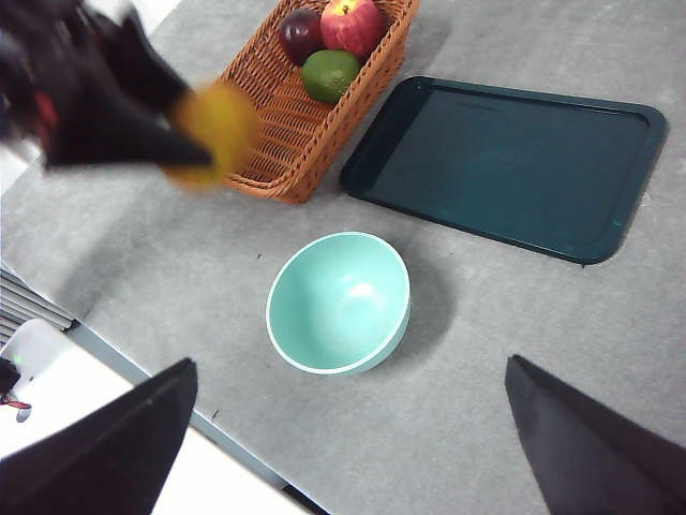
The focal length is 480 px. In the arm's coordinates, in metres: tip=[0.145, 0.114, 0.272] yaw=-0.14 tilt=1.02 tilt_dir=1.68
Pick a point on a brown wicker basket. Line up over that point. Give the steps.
Brown wicker basket: pixel (301, 163)
Where the gripper would land: (494, 506)
Error right in the image ≈ -0.122 m
Error up in the image ≈ 0.283 m
Image right, in the arm's axes = (cos(yaw), sin(yaw)) = (cos(-0.14), sin(-0.14)) = (0.990, -0.140)
Image up, in the arm's axes = (-sin(yaw), cos(yaw)) = (0.140, 0.990)
Move = error right × image right + error up × image up = -0.122 × (0.990, -0.140) + 0.283 × (0.140, 0.990) = (-0.081, 0.297) m
Goal = tip + move = (0.145, 0.114) + (-0.081, 0.297) = (0.064, 0.411) m
Length of the move = √((-0.081)² + 0.297²) = 0.308 m
Already lined up (within 0.02 m)? 0.308 ≥ 0.02, so no
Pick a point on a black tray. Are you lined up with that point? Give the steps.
Black tray: pixel (541, 172)
Where the gripper would land: (494, 506)
Error right in the image ≈ 0.083 m
Error up in the image ≈ 0.259 m
Image right, in the arm's axes = (cos(yaw), sin(yaw)) = (cos(-0.14), sin(-0.14)) = (0.990, -0.140)
Image up, in the arm's axes = (-sin(yaw), cos(yaw)) = (0.140, 0.990)
Move = error right × image right + error up × image up = 0.083 × (0.990, -0.140) + 0.259 × (0.140, 0.990) = (0.118, 0.245) m
Goal = tip + move = (0.145, 0.114) + (0.118, 0.245) = (0.263, 0.359) m
Length of the move = √(0.118² + 0.245²) = 0.272 m
Lined up (within 0.02 m)? 0.272 ≥ 0.02, so no
